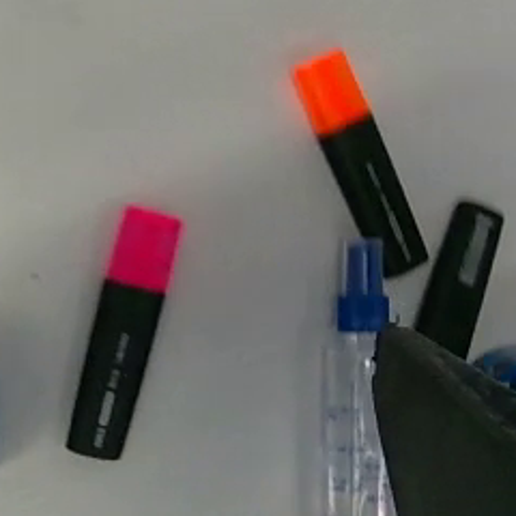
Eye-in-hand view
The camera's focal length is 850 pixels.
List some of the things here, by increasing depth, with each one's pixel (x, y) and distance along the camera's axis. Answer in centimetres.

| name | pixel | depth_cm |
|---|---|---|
| pink and black highlighter | [132, 297] | 34.8 |
| orange and black highlighter | [340, 115] | 37.1 |

